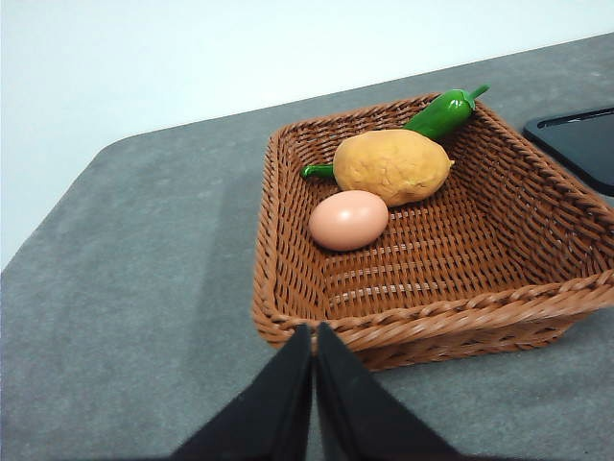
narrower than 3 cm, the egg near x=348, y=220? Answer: no
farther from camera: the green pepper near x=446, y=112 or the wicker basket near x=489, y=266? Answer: green pepper
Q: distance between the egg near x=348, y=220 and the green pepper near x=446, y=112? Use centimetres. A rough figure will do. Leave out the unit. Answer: 15
